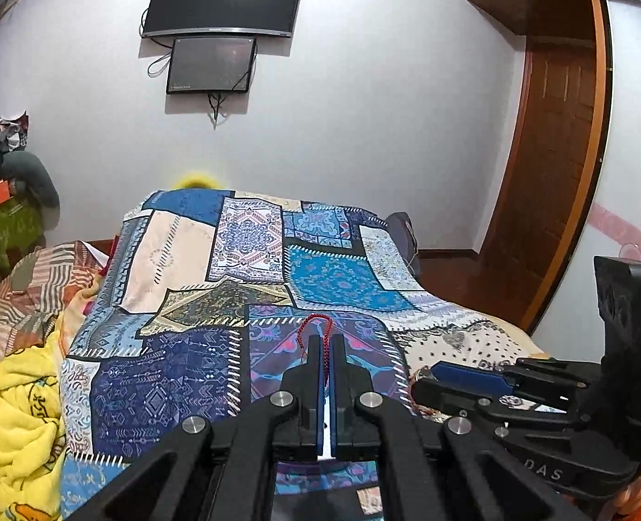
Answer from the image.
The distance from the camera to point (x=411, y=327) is 0.43 m.
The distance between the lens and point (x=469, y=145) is 1.70 m.
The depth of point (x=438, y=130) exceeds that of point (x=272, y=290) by 1.09 m.
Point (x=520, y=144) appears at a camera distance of 1.62 m.
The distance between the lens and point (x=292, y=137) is 1.37 m.
